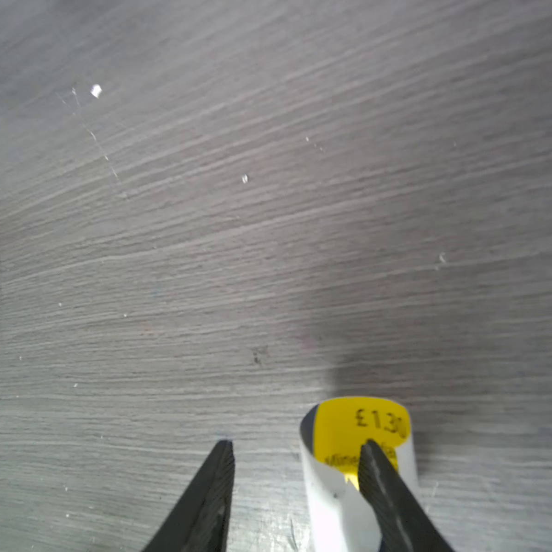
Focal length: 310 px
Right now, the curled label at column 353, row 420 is 2 centimetres from the gripper tips.
